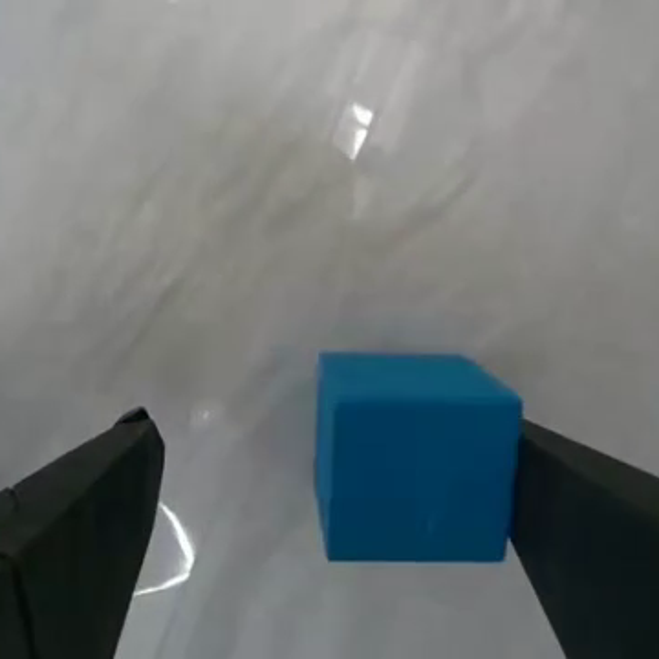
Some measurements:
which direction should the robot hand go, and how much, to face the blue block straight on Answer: 1.2 cm right, then 1.4 cm up
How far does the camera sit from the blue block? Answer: 9.0 cm
